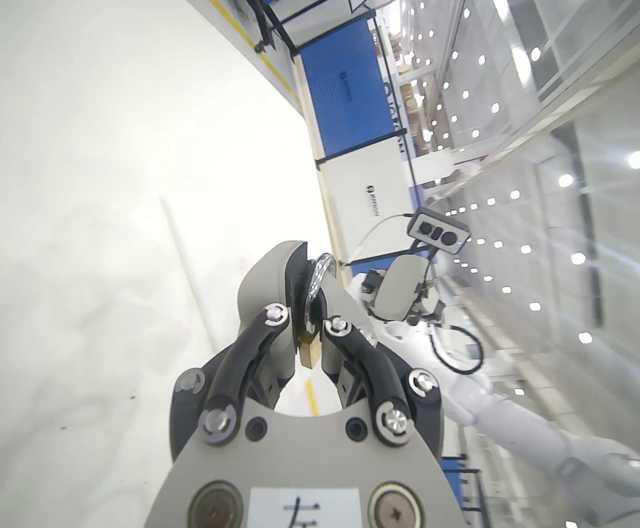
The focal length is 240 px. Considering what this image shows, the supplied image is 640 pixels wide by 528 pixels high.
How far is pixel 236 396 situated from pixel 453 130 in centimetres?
728.9

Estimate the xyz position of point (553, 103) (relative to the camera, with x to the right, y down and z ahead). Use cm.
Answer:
(383.6, -254.7, 335.8)

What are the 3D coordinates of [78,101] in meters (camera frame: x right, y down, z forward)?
(-0.165, -0.116, 0.154)

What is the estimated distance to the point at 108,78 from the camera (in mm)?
175

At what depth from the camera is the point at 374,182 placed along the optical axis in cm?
289.8

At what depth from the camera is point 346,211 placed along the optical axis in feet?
10.20

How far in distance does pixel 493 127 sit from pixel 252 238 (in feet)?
20.59

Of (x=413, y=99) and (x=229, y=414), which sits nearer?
(x=229, y=414)

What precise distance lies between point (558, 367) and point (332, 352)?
272.25 inches

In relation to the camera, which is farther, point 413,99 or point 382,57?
point 413,99

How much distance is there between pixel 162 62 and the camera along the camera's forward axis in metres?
0.23

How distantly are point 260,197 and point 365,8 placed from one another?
340.1 cm

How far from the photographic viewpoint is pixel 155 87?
21.7 centimetres

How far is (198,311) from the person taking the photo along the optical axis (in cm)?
23.5

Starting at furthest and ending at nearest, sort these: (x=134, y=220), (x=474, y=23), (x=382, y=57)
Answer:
(x=474, y=23) → (x=382, y=57) → (x=134, y=220)

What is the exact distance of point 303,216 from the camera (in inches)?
21.26

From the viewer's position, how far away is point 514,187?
4.70 m

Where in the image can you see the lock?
[309, 352]
